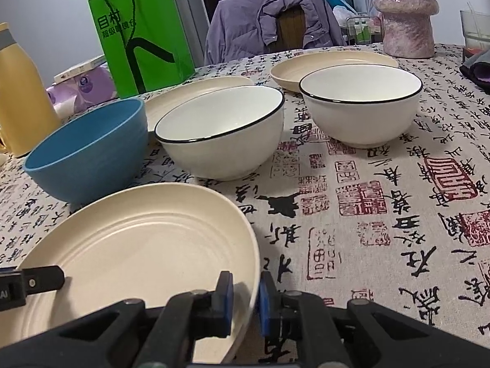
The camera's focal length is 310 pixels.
Operator: In terms of depth, which comes first from the camera: the blue bowl at (92, 157) or the round cream plate at (157, 107)?
[a] the blue bowl [b] the round cream plate
Robot: [a] the blue bowl
Operator: How much is the width of the white bowl at (219, 135)?
[a] 28.6 centimetres [b] 16.7 centimetres [c] 9.7 centimetres [d] 48.9 centimetres
Robot: [c] 9.7 centimetres
Operator: Give me the range from the camera to the white bowl at (219, 135).
[a] 8.1 centimetres [b] 36.3 centimetres [c] 13.3 centimetres [d] 22.0 centimetres
Robot: [d] 22.0 centimetres
